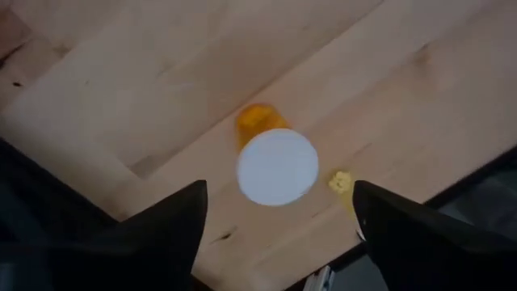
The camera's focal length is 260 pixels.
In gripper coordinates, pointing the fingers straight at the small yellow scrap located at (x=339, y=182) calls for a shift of 0.059 m to the right and 0.051 m down.
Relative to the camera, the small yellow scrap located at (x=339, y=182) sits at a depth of 0.230 m.
